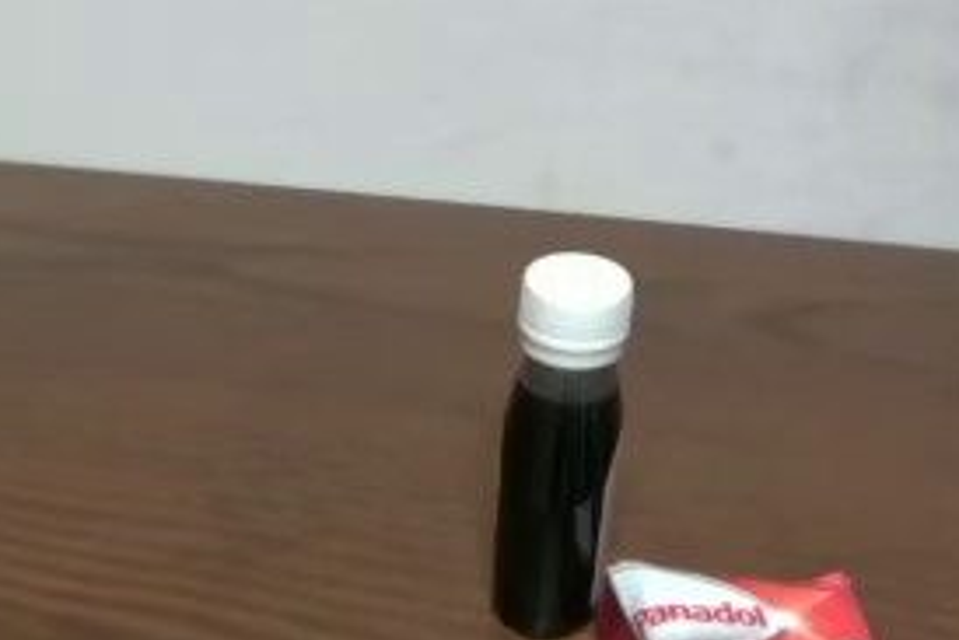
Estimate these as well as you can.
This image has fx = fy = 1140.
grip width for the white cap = 0.028 m
